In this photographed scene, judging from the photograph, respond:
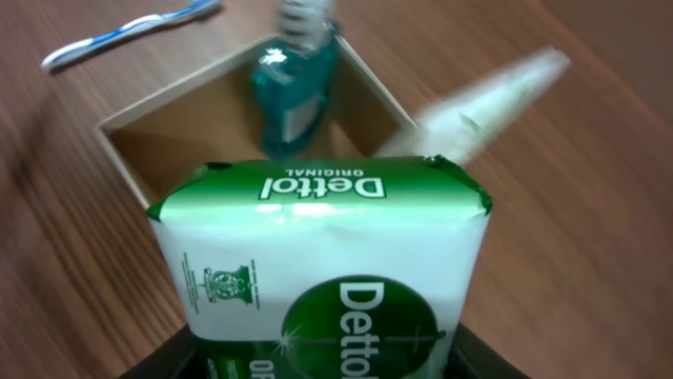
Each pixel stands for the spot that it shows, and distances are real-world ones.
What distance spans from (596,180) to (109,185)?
51.3cm

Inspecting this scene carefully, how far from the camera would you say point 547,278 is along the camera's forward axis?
34.7 cm

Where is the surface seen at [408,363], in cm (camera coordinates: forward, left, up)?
(6.6, -1.5, -3.4)

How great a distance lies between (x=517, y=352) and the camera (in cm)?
32.0

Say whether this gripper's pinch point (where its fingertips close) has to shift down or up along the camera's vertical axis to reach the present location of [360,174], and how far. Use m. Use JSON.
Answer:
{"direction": "up", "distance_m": 0.038}

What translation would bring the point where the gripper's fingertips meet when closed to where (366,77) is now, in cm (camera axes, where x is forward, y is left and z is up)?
(16.9, -2.6, 12.1)

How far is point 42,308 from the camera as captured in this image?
0.271 meters

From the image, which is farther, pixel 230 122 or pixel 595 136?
pixel 595 136

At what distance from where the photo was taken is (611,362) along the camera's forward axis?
13.07 inches

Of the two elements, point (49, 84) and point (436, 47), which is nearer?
point (49, 84)

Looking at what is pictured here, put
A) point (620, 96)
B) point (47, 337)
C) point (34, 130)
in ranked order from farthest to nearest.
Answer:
point (620, 96) > point (34, 130) > point (47, 337)

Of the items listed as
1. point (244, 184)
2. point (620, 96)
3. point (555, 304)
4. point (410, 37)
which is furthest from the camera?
point (620, 96)

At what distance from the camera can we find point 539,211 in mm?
368

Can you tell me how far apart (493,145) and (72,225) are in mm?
423

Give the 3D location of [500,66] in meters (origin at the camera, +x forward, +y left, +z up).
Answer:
(0.416, -0.204, 0.149)

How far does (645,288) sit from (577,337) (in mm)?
103

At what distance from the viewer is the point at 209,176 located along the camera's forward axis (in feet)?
0.213

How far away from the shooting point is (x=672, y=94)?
0.404 metres

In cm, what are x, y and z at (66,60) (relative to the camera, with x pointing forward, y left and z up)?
(33.1, 26.1, 12.5)

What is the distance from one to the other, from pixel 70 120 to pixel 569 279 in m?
0.516

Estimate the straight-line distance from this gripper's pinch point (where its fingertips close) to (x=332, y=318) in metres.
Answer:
0.036

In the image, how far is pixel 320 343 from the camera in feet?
0.207

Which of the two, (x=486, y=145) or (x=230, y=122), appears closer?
(x=230, y=122)

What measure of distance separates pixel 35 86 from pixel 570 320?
56.8cm

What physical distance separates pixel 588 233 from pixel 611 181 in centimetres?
7.6

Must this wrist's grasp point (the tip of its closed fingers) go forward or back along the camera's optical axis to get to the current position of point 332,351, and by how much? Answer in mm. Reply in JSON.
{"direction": "back", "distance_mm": 31}

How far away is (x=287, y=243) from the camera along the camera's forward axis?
0.055 m
